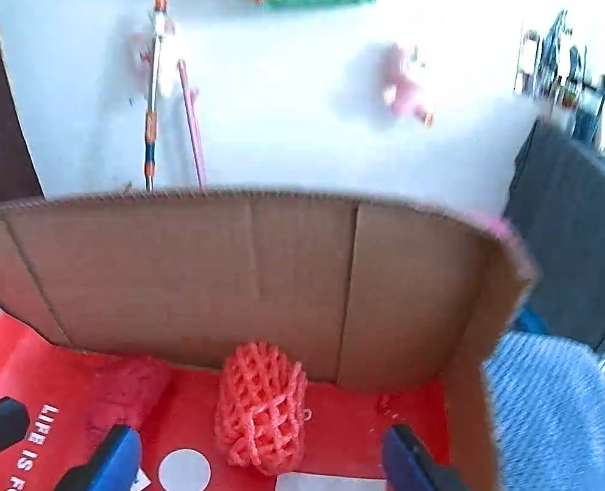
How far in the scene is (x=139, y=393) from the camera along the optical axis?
194 millimetres

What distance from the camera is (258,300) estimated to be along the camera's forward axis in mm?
199

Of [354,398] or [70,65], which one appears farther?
[70,65]

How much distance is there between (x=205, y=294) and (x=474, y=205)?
1.23 metres

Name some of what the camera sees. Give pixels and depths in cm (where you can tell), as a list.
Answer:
- net sleeve [262, 417]
- box [411, 298]: 18.4 cm
- bunny [128, 392]: 19.2 cm

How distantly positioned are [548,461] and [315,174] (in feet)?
3.66

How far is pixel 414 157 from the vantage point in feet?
3.79

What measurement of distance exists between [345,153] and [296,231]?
1057 millimetres

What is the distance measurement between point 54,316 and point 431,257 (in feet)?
0.84

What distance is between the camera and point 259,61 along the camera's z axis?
1014mm

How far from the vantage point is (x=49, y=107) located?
3.622 feet

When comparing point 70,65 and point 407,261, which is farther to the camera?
point 70,65

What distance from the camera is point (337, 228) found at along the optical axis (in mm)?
167

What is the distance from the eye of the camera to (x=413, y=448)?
87 mm

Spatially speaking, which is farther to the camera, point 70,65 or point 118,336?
point 70,65

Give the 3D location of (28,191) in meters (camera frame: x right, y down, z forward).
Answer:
(-1.092, -0.291, 1.228)

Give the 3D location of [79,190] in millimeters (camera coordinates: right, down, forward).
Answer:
(-887, -271, 1324)

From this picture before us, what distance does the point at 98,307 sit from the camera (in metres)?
0.22
